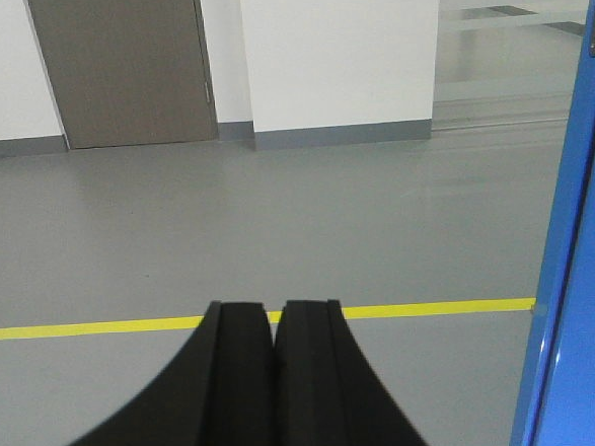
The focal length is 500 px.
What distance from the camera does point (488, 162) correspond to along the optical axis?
7.844 feet

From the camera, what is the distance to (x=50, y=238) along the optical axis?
203.5 cm

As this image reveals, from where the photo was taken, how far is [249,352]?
9.7cm

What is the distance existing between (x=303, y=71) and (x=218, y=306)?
2.565 meters

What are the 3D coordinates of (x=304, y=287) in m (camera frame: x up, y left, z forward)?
(-0.207, -0.022, 1.622)

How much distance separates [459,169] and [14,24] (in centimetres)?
244.0

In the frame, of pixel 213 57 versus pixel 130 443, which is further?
pixel 213 57

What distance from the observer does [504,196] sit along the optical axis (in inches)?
82.29

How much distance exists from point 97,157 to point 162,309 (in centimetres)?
160.6

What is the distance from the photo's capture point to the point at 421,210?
202.7 cm

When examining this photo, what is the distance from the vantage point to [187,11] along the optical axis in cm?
263.0

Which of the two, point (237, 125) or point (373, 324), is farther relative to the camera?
point (237, 125)

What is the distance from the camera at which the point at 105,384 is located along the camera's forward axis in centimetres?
130.5

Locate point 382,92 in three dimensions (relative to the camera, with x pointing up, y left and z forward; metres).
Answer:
(0.679, -0.441, 2.614)

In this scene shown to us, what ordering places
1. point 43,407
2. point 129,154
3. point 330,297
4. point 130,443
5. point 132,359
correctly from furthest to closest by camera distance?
point 129,154 → point 330,297 → point 132,359 → point 43,407 → point 130,443

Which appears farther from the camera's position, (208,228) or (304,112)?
(304,112)

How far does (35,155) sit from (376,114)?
202.2 centimetres

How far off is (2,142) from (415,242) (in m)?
2.529

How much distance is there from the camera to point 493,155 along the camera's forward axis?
8.072 feet

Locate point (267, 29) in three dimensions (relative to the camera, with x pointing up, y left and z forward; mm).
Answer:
(957, 151, 2456)

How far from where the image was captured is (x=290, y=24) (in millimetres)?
2448

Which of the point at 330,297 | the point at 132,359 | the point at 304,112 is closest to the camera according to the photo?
the point at 132,359

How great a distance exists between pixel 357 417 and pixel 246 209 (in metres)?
2.074
